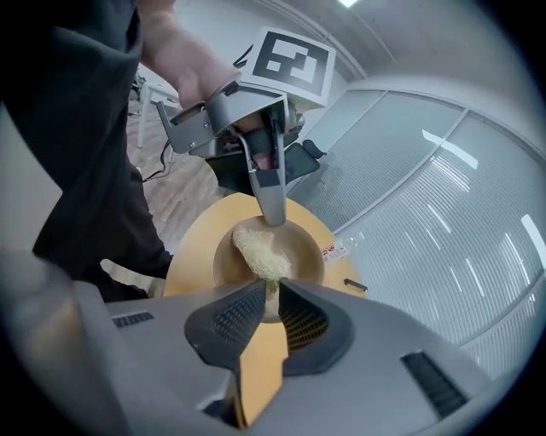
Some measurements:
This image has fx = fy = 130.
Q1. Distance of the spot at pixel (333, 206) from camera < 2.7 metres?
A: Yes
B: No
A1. A

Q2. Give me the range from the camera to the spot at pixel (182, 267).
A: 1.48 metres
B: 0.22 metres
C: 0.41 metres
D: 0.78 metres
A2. B

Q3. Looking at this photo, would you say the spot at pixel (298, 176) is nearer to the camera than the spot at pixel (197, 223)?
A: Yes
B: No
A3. B

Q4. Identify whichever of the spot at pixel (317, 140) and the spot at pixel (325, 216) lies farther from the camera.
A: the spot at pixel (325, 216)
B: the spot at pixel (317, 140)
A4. B

